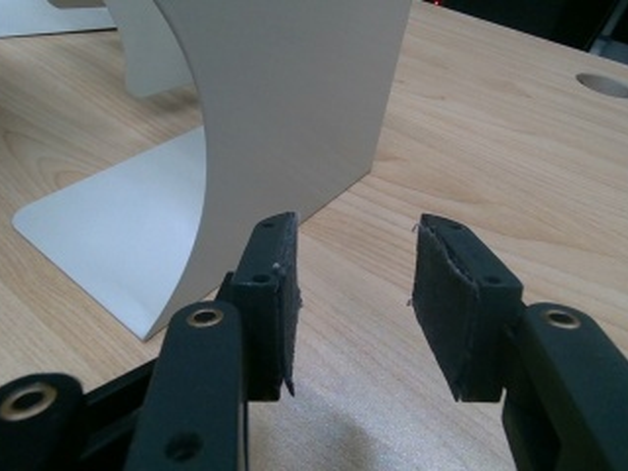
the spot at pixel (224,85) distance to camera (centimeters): 12.0
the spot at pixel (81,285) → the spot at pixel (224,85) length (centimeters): 8.6
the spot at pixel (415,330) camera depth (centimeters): 15.0
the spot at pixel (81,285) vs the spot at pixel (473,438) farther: spot at pixel (81,285)
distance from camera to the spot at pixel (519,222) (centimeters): 20.3
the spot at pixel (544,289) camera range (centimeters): 17.2
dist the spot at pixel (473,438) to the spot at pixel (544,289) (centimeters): 7.7
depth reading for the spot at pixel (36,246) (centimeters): 15.9
